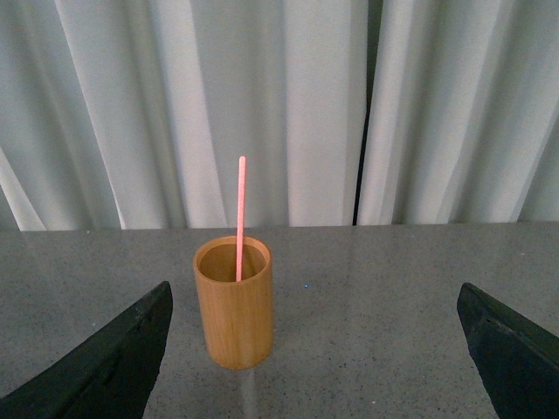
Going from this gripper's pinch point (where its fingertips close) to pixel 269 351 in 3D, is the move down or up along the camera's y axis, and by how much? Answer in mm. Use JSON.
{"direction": "down", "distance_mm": 141}

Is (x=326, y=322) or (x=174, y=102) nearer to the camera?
(x=326, y=322)

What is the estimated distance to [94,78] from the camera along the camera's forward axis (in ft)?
1.66

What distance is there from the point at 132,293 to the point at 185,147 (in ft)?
0.81

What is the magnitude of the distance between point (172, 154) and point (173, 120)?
0.07 metres

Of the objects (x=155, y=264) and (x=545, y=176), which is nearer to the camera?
(x=155, y=264)

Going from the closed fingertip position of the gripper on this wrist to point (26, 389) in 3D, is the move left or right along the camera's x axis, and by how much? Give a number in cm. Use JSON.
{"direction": "left", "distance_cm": 5.3}

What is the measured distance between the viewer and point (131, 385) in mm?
79

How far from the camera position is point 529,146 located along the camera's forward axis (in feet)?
1.92

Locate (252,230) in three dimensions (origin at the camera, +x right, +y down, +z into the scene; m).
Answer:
(-0.052, 0.030, 0.659)

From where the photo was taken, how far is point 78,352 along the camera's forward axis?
0.07m

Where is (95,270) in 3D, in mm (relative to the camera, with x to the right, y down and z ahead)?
(-297, 90, 555)

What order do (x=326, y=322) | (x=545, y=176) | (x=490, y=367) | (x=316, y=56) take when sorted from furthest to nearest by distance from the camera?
(x=545, y=176) → (x=316, y=56) → (x=326, y=322) → (x=490, y=367)

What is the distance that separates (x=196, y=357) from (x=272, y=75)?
423 millimetres

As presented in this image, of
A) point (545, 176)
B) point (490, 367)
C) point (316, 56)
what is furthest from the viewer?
point (545, 176)

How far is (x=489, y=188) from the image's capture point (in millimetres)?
662

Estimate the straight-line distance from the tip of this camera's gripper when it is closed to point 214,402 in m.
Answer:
0.33

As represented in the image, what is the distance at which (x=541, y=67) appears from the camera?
528 millimetres

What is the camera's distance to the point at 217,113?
1.764ft

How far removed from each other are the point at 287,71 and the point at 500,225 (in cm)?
49.3

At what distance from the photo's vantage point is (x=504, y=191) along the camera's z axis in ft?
2.11

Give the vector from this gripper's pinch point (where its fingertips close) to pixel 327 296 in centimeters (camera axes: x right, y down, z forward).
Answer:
(6.1, 9.6, 39.9)

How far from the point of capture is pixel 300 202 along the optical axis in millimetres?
641

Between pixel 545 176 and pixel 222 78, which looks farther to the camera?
pixel 545 176

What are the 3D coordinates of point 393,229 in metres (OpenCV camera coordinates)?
(0.212, 0.028, 0.651)

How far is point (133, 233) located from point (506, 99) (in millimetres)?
699

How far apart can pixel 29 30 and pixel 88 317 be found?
1.428 feet
